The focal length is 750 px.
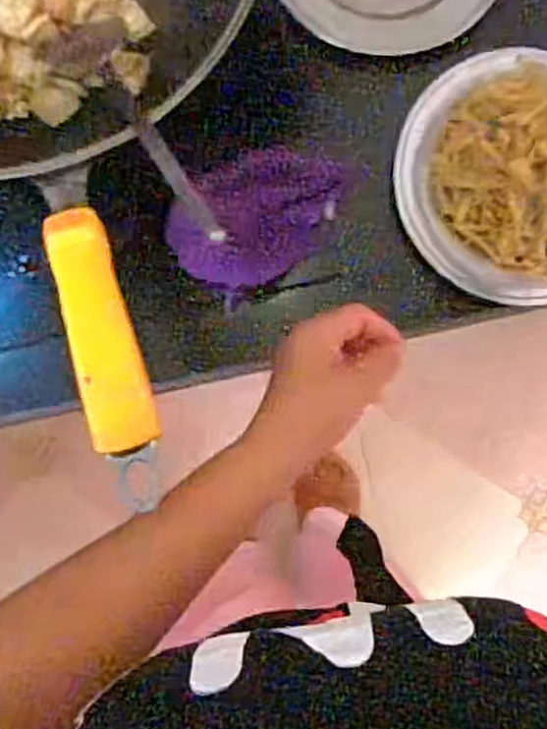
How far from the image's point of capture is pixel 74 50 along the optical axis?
0.544m

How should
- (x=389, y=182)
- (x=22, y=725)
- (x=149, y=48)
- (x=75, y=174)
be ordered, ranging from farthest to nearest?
(x=389, y=182) > (x=149, y=48) > (x=75, y=174) > (x=22, y=725)

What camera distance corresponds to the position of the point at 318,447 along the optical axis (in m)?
0.474

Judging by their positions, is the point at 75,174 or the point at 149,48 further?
the point at 149,48

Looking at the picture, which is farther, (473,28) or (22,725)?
(473,28)

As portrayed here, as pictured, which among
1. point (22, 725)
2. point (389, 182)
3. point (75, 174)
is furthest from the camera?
point (389, 182)

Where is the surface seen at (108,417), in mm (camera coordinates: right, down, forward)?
(-85, 27, 399)

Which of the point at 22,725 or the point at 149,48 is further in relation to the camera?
the point at 149,48

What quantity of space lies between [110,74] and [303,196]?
17.6 cm

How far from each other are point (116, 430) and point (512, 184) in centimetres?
37.7

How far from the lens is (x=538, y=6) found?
611 mm

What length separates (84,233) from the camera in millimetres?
415

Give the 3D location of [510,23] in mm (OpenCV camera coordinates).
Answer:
(201, -289, 616)

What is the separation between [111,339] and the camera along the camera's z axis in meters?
0.412

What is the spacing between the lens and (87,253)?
16.31 inches

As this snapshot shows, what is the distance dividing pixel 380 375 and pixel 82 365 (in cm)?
18.9

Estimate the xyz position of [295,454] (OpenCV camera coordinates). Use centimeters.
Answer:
(1.5, 5.5, 46.9)

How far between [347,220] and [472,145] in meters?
0.117

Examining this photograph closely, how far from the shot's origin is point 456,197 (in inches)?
23.99

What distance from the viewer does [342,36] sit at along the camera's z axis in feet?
2.058

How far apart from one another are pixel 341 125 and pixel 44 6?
0.779ft

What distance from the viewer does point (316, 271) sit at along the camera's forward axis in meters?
0.624
